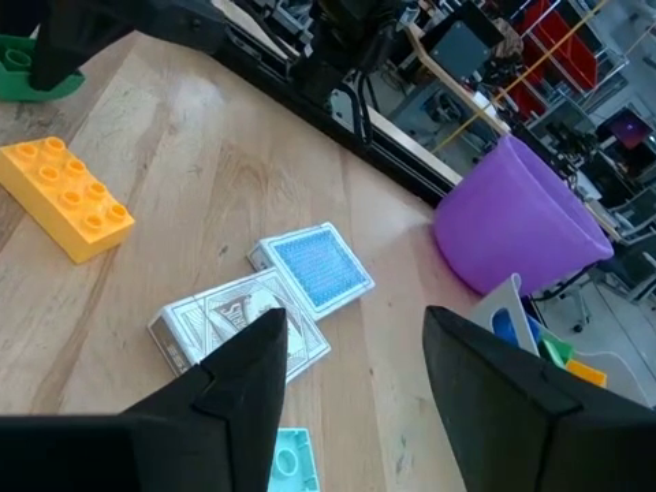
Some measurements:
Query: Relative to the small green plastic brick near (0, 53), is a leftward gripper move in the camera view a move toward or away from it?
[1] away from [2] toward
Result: 2
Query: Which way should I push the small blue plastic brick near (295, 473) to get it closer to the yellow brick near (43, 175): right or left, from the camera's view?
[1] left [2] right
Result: 1
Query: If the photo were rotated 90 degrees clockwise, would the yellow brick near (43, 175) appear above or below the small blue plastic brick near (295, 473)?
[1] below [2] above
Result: 2
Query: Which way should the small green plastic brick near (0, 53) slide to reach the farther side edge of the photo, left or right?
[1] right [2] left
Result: 1
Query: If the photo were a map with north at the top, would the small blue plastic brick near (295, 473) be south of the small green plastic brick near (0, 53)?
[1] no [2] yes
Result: 2
